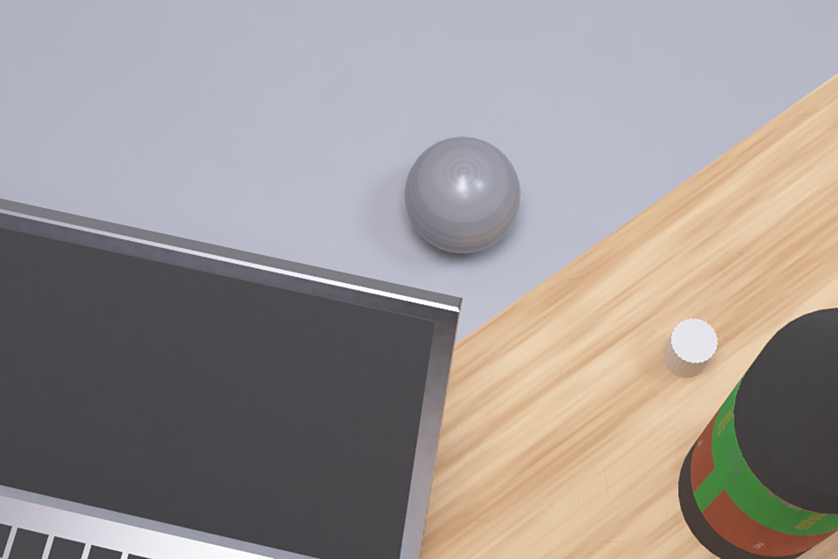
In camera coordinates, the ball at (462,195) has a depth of 765 mm.
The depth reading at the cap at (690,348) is 769 mm.
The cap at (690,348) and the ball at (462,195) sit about 137 mm from each other.
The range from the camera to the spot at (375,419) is 665 mm.
